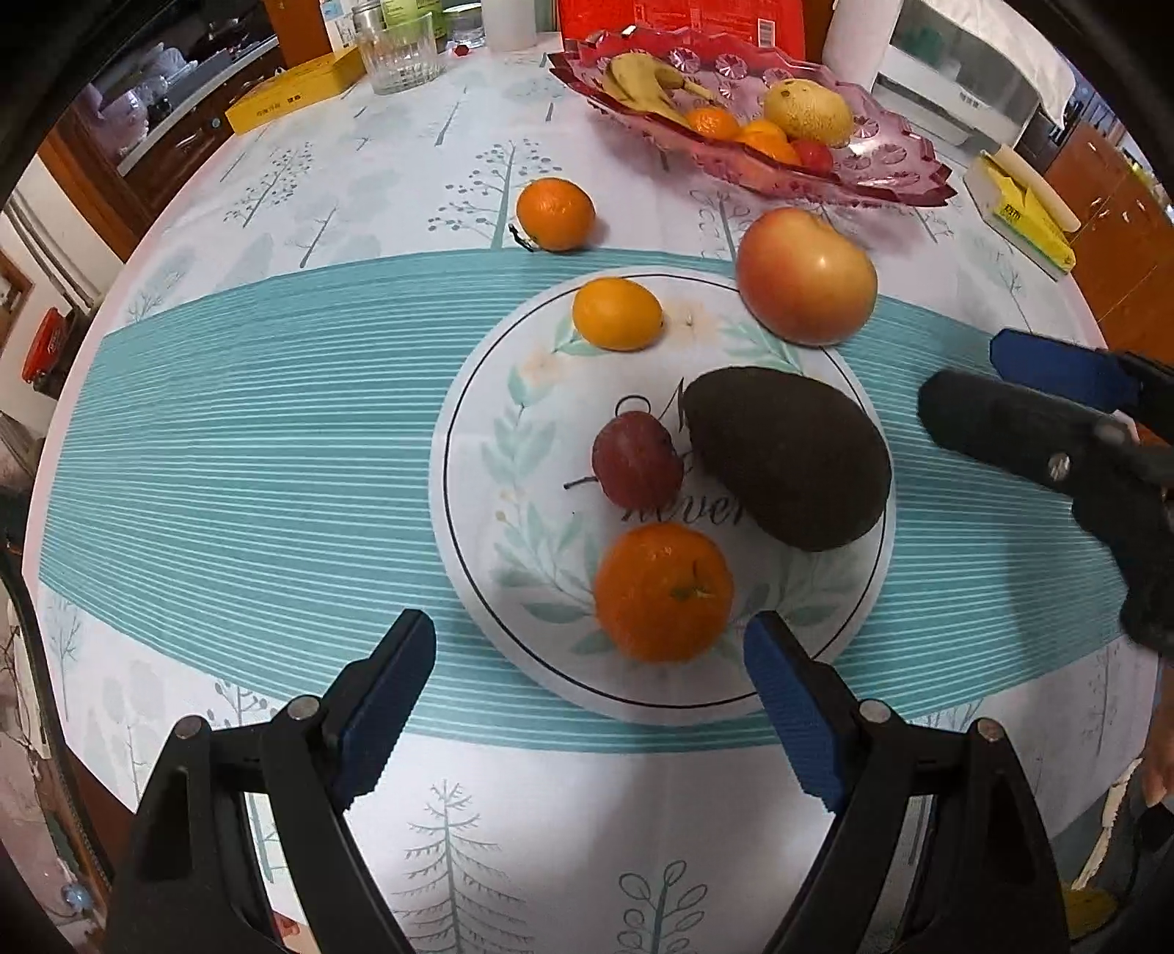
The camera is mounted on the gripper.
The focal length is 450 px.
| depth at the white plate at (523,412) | 18.3 centimetres |
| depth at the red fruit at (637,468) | 14.3 centimetres |
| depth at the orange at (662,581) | 12.7 centimetres |
